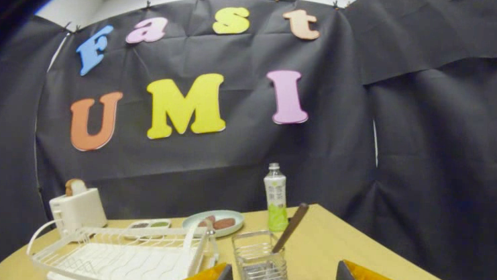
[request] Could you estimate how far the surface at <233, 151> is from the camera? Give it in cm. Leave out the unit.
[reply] 91.3
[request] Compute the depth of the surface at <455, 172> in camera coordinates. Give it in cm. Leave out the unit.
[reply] 49.7
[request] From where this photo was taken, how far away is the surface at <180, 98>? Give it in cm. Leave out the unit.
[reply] 92.6
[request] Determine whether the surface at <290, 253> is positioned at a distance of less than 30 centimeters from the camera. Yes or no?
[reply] No.
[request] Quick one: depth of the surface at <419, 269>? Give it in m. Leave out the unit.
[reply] 0.239
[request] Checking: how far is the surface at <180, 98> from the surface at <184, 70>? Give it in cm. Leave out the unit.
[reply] 17.1
